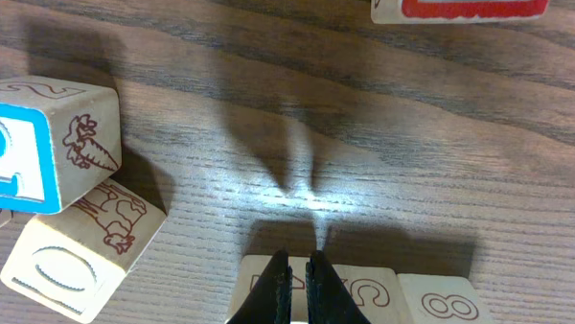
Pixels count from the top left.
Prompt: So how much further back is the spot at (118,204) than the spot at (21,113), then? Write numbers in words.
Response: thirty-three millimetres

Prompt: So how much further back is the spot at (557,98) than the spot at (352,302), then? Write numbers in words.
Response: twenty-eight millimetres

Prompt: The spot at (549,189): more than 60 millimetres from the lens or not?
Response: yes

